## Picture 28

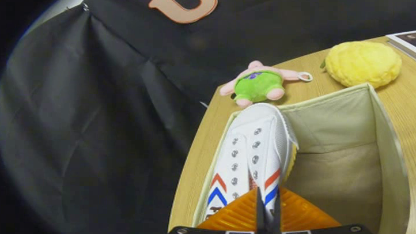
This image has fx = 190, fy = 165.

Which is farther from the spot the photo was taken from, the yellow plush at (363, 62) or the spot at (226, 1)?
spot at (226, 1)
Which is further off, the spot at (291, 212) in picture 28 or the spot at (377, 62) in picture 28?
spot at (377, 62) in picture 28
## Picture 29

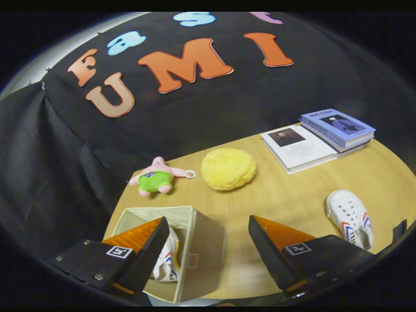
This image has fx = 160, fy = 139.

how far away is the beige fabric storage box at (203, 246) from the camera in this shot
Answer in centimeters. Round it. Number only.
22
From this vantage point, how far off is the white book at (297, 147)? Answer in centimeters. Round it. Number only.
46
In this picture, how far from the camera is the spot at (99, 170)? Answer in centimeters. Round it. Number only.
91
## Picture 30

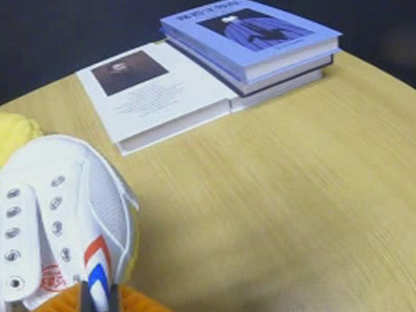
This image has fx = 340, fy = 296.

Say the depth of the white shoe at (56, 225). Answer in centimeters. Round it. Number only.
14
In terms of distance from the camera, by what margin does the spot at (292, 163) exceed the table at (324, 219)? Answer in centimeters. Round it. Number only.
6
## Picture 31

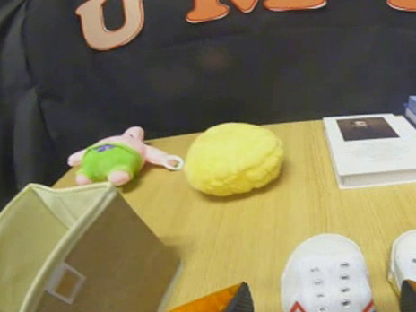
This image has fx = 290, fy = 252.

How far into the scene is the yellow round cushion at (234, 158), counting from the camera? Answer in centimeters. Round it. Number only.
40
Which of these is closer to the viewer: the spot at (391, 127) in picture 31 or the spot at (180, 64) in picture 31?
spot at (391, 127) in picture 31
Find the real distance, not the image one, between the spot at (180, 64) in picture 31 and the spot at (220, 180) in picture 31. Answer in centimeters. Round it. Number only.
51
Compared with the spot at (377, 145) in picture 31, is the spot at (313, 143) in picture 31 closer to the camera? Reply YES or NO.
NO.
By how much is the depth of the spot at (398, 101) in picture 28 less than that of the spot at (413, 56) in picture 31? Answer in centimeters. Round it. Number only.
36
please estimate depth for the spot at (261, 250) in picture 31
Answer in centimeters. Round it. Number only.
33
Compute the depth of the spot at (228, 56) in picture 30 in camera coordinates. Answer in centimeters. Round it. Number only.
42
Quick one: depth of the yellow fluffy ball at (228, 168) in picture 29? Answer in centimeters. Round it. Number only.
39
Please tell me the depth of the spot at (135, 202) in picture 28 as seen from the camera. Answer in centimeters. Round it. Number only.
73
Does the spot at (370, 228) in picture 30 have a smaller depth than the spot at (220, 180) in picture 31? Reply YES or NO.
YES.
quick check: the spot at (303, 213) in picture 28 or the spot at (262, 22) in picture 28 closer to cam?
spot at (303, 213) in picture 28
